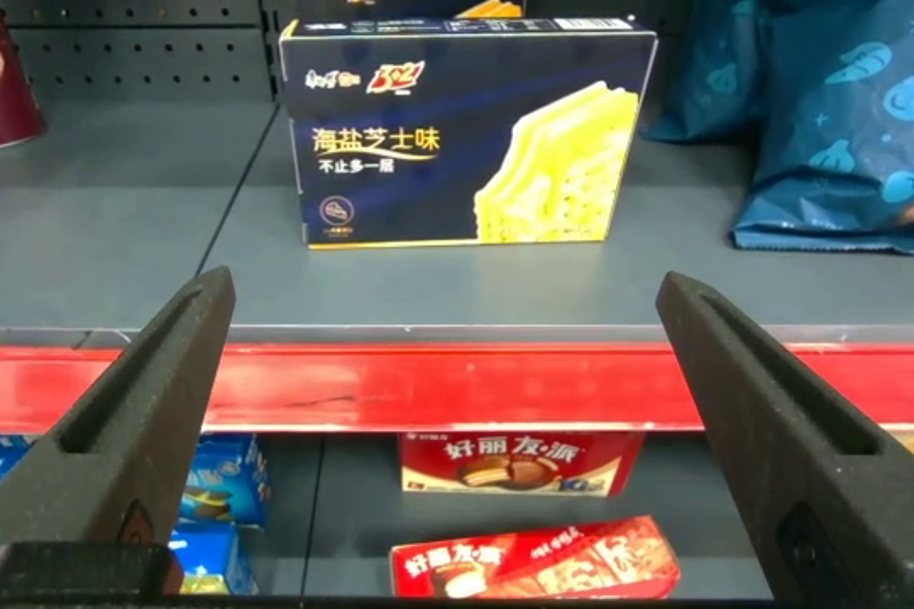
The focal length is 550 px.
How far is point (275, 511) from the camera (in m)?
0.60
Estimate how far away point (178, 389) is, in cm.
9.1
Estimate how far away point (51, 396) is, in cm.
24.3
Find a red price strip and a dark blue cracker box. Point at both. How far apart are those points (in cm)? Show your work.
Red price strip: pixel (430, 388), depth ≈ 24.3 cm
Dark blue cracker box: pixel (468, 137), depth ≈ 25.3 cm
Offset in the image plane ≈ 11.5 cm
Depth offset = 25.3 - 24.3 = 1.0 cm
Straight-line distance = √(offset in the image plane² + depth offset²) = √(11.5² + 1.0²) = 11.5 cm
